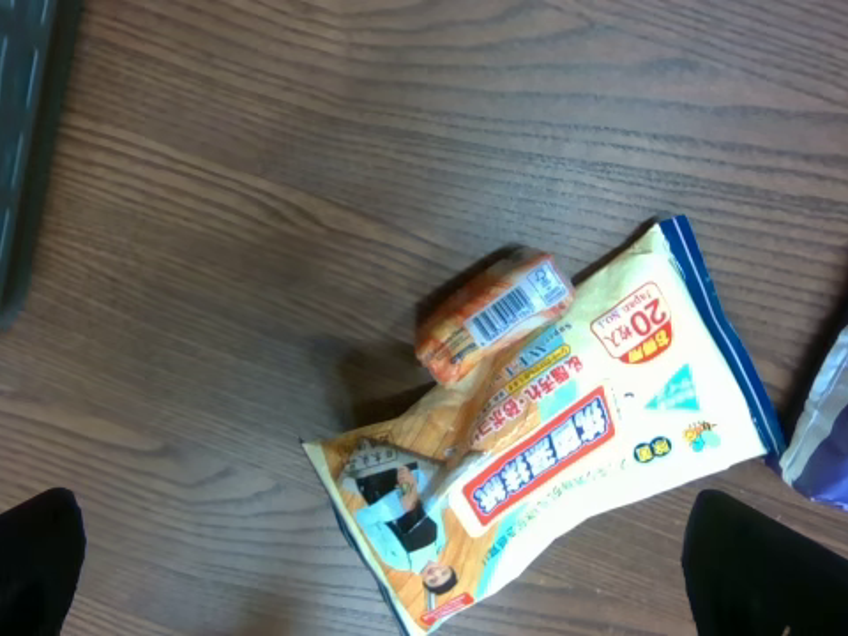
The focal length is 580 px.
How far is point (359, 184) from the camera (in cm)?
29.8
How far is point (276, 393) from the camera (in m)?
0.323
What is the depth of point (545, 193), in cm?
29.3
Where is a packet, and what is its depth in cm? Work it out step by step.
Pixel: (605, 408)
Edge pixels: (344, 530), (732, 330)
Apparent span = √((732 - 344)² + (530 - 330)²) = 437 px
Real span ≈ 21.8 cm
Depth = focal length · real span / apparent span = 580 · 21.8 / 437 = 28.9 cm
